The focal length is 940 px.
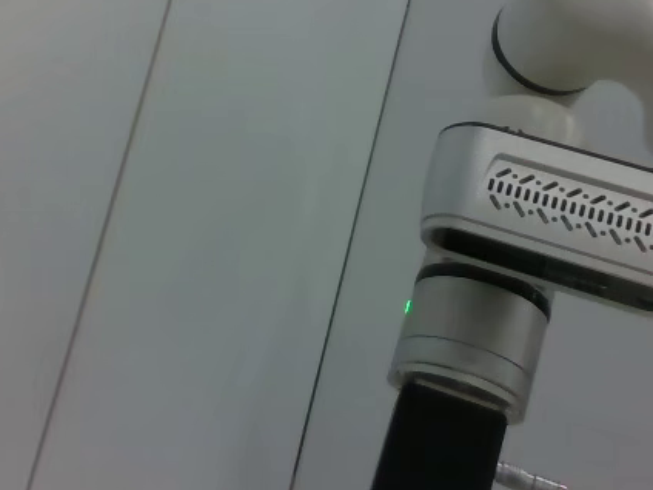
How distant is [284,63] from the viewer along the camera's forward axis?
0.80 meters

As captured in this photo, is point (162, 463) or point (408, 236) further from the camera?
point (408, 236)

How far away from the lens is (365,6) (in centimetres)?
90.5

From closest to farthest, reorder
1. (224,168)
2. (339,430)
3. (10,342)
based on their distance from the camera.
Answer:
1. (10,342)
2. (224,168)
3. (339,430)

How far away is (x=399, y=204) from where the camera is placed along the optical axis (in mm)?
952

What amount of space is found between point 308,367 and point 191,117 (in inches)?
13.06

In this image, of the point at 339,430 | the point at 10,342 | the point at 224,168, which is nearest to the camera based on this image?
the point at 10,342

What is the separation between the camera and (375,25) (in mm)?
927

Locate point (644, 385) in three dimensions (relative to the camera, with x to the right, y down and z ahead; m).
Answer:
(0.279, 0.124, 0.855)

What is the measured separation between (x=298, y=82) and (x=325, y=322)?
25.5 cm

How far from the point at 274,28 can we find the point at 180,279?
224mm

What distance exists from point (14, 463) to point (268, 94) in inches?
14.04

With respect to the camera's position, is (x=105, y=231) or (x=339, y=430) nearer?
(x=105, y=231)

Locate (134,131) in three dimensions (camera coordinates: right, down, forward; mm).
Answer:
(-133, -79, 643)

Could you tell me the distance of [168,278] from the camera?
709 mm

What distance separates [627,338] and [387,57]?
1.169 ft

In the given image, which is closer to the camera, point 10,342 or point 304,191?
point 10,342

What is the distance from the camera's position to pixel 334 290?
3.116 feet

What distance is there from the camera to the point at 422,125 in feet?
3.15

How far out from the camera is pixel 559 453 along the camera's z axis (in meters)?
0.87

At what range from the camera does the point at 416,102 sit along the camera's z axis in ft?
3.17

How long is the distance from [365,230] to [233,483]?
282 mm

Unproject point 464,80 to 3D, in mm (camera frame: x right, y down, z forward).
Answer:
(138, -166, 957)
